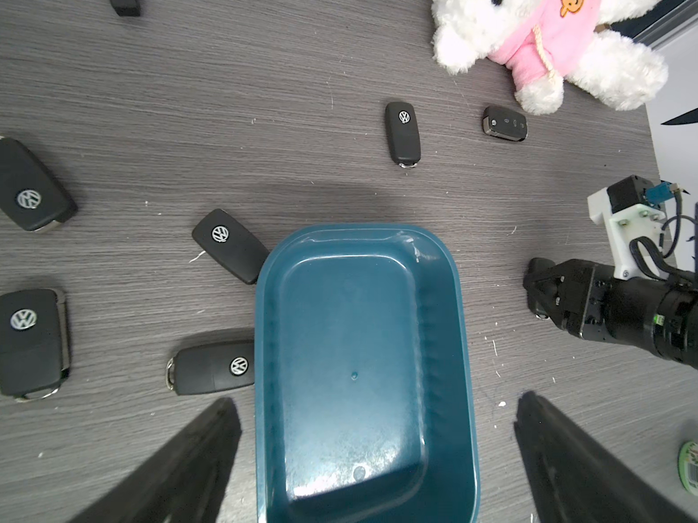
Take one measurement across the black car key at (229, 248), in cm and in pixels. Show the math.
True size ≈ 3.4 cm
Edge pixels: (218, 262), (246, 230)
Size in the image = √((246 − 218)² + (262 − 230)²) = 43 px
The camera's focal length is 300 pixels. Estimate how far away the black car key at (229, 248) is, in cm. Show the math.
Distance = focal length × true size / size in the image = 300 × 3.4 / 43 = 23.7 cm
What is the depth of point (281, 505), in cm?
23.7
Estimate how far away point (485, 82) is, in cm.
40.5
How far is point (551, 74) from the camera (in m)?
0.367
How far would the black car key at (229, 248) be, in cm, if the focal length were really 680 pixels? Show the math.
Distance = focal length × true size / size in the image = 680 × 3.4 / 43 = 53.8 cm
